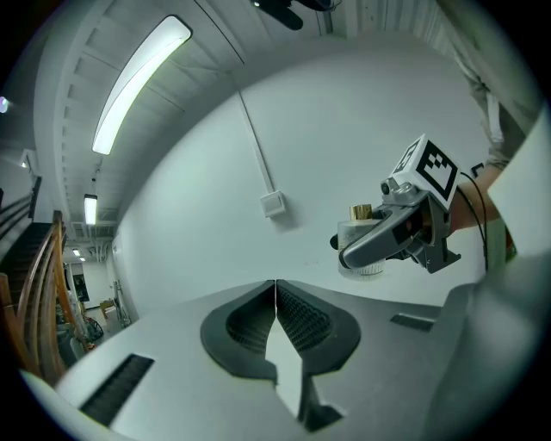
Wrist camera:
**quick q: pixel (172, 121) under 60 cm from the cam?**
No.

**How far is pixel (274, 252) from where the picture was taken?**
Around 54.3 cm.

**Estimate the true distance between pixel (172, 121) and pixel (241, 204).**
Around 133.9 cm.

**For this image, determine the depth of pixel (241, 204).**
Around 60.7 cm.

